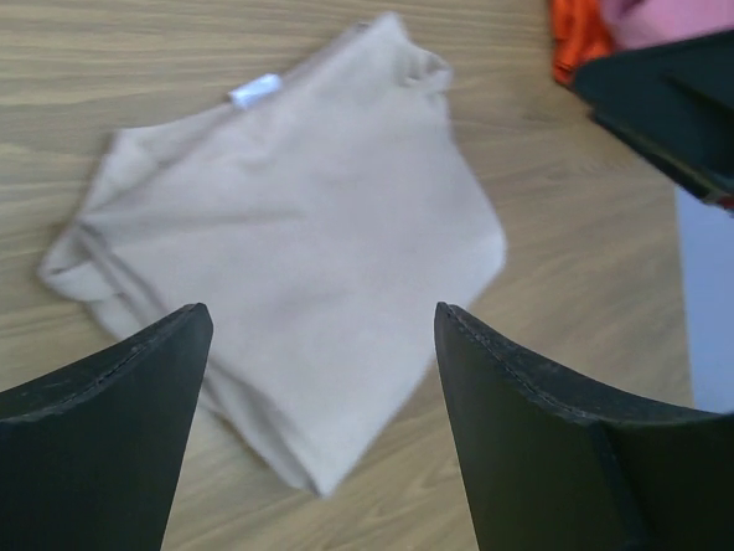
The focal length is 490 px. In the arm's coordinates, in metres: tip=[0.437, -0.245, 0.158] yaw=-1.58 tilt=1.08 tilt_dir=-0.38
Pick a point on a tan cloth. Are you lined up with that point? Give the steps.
Tan cloth: pixel (319, 212)
Spot straight below the gripper: (187, 305)
Gap right in the picture ≈ 0.069 m
Gap up in the picture ≈ 0.054 m
Picture right, in the arm's axes = (cos(yaw), sin(yaw)) = (cos(-1.58), sin(-1.58)) = (-0.009, -1.000)
Picture up, in the arm's axes = (-sin(yaw), cos(yaw)) = (1.000, -0.009)
Move = gap right × picture right + gap up × picture up = 0.069 × (-0.009, -1.000) + 0.054 × (1.000, -0.009) = (0.053, -0.069) m
New position = tip + move = (0.437, -0.245) + (0.053, -0.069) = (0.490, -0.314) m
Distance to move = √(0.053² + (-0.069)²) = 0.087 m
Lined up (within 0.02 m)? 0.087 ≥ 0.02, so no
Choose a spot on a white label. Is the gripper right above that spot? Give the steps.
White label: pixel (267, 85)
Spot straight below the gripper: (187, 305)
Gap right in the picture ≈ 0.039 m
Gap up in the picture ≈ 0.126 m
Picture right, in the arm's axes = (cos(yaw), sin(yaw)) = (cos(-1.58), sin(-1.58)) = (-0.009, -1.000)
Picture up, in the arm's axes = (-sin(yaw), cos(yaw)) = (1.000, -0.009)
Move = gap right × picture right + gap up × picture up = 0.039 × (-0.009, -1.000) + 0.126 × (1.000, -0.009) = (0.126, -0.040) m
New position = tip + move = (0.437, -0.245) + (0.126, -0.040) = (0.563, -0.285) m
Distance to move = √(0.126² + (-0.040)²) = 0.132 m
Lined up (within 0.02 m)? 0.132 ≥ 0.02, so no
